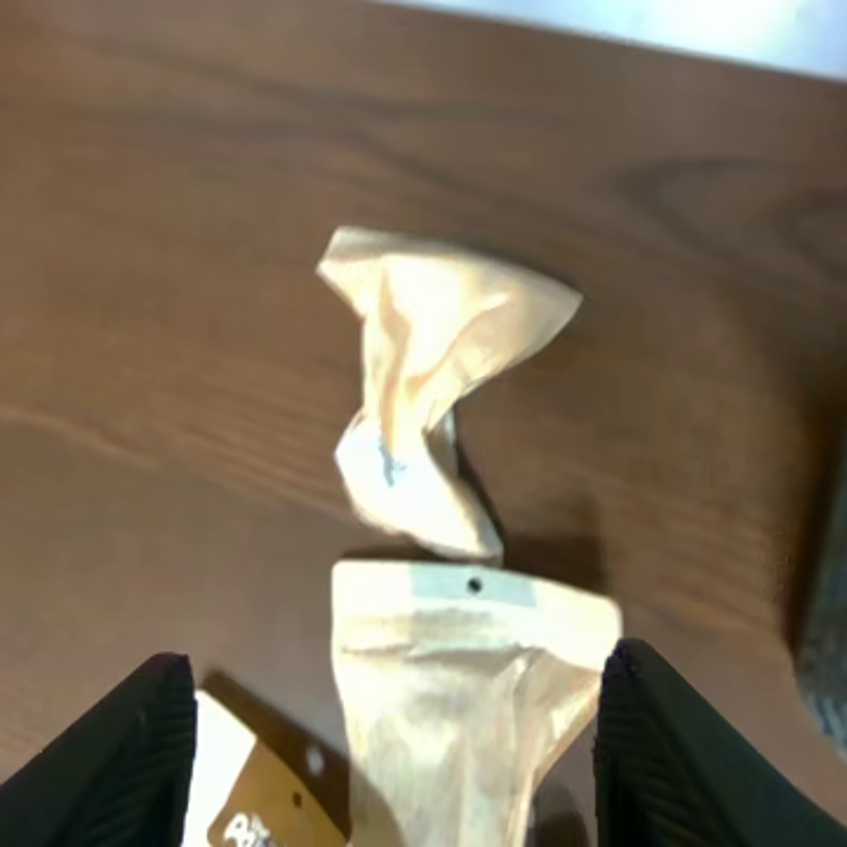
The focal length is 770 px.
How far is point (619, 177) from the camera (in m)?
0.47
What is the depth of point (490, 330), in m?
0.41
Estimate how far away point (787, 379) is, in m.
0.43
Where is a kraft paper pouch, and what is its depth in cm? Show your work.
Position in the image: (462, 314)
Endpoints: (373, 523), (459, 247)
Size in the image = √((459 − 373)² + (523 − 247)²) = 289 px
Real size ≈ 16.2 cm
Depth = focal length × real size ÷ size in the image = 770 × 16.2 ÷ 289 = 43.2 cm
